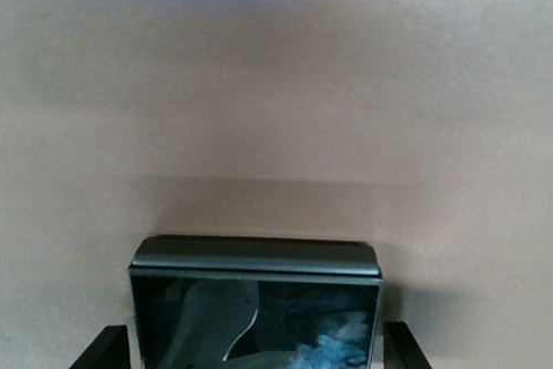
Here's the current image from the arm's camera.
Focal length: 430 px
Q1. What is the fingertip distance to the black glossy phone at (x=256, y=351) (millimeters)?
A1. 34 millimeters

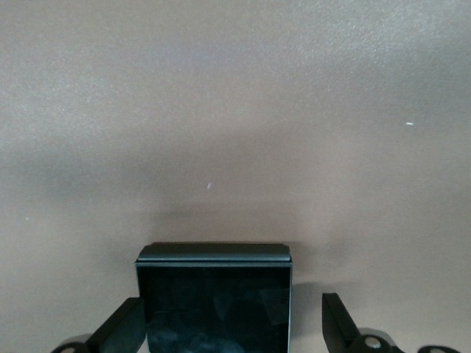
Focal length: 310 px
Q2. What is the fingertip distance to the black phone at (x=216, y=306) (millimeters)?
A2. 24 millimeters

